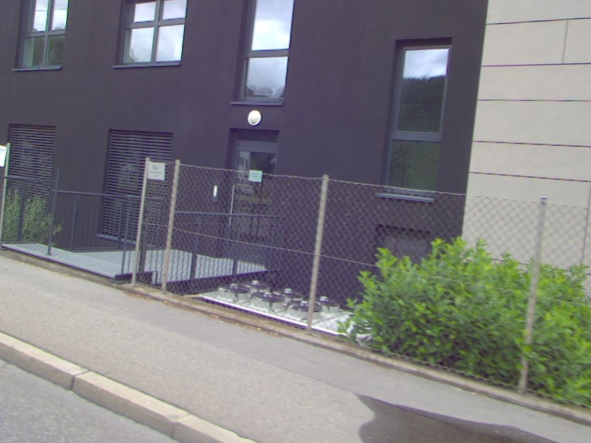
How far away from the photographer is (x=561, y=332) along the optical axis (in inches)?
199

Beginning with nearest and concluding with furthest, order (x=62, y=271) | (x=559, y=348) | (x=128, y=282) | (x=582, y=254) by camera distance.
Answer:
(x=559, y=348), (x=128, y=282), (x=62, y=271), (x=582, y=254)

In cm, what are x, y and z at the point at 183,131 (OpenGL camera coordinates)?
(-237, 183, -1159)

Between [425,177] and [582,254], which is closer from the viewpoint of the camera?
[582,254]

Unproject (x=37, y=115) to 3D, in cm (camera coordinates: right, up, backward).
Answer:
(-679, 269, -1412)

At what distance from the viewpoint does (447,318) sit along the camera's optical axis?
5156mm

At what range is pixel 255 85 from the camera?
11.9m

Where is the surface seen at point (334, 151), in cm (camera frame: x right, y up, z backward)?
(67, 118, -986)

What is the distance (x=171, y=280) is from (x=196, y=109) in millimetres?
4547

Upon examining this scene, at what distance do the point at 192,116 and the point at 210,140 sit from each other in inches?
28.3

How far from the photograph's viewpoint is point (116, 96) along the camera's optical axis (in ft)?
41.1

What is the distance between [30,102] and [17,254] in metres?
7.61

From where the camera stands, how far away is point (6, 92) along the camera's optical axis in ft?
48.5

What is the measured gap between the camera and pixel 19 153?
14.7 meters

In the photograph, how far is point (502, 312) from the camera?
539 cm

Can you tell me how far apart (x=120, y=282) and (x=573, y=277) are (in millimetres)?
5393

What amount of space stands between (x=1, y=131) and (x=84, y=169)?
3.60m

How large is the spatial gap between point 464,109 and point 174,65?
20.1ft

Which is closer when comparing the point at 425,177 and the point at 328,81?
the point at 328,81

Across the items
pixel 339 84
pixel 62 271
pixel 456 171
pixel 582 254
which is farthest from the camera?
pixel 339 84

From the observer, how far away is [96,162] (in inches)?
506

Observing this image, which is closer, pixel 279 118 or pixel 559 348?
pixel 559 348

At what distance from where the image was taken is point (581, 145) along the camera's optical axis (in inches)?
317
